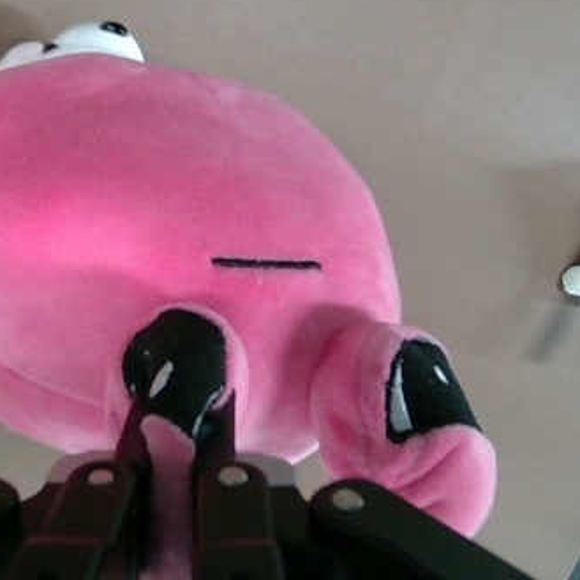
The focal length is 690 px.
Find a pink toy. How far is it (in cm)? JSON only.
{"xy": [104, 230], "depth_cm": 18.8}
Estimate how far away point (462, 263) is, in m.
0.79
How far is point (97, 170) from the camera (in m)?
0.20
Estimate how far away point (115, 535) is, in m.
0.10
